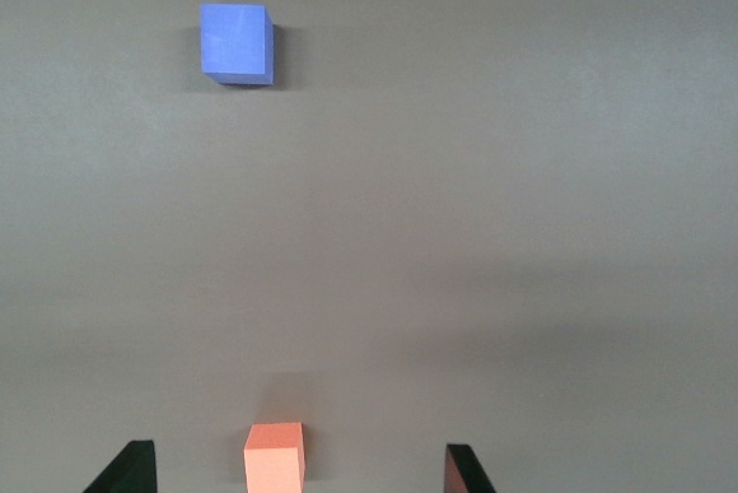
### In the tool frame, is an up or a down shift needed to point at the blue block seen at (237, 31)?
Up

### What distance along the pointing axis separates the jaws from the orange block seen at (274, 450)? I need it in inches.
14.2 inches

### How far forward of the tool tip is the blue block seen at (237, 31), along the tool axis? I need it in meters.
0.316 meters

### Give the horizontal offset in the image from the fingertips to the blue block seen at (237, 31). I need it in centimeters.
Left by 7.8 centimeters

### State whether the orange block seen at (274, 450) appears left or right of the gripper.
Left

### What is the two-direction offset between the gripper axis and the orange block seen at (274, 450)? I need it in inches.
Left by 2.2 inches; down by 7.0 inches

